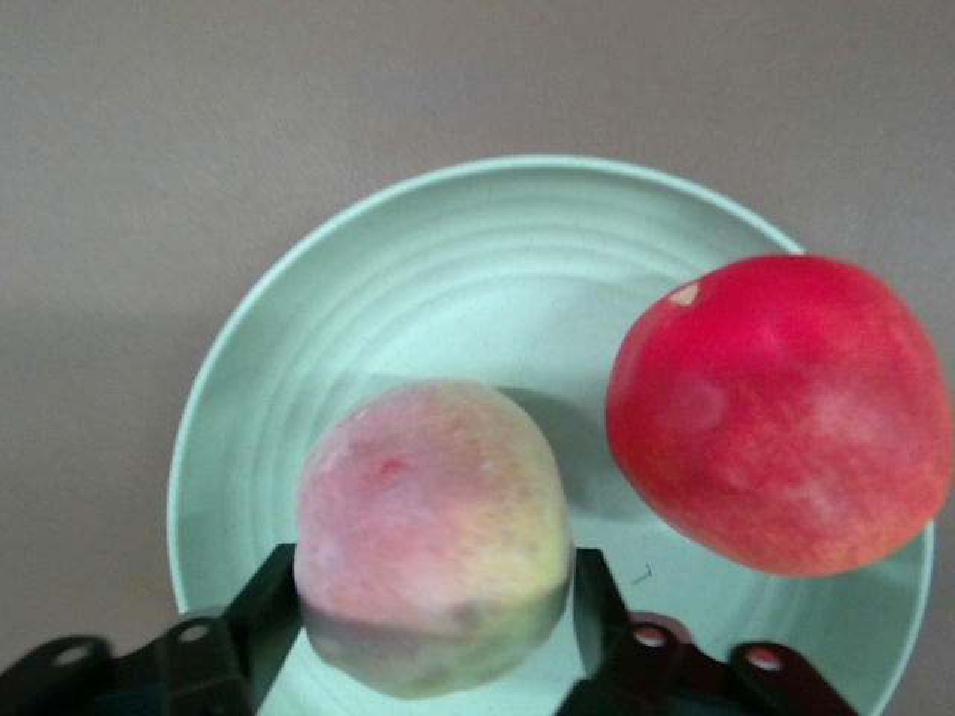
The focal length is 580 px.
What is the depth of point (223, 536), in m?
0.19
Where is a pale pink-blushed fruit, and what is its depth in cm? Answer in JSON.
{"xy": [433, 537], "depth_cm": 11.7}
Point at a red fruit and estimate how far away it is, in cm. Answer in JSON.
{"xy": [784, 418], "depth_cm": 11.3}
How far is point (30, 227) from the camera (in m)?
0.20
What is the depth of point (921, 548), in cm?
16.5
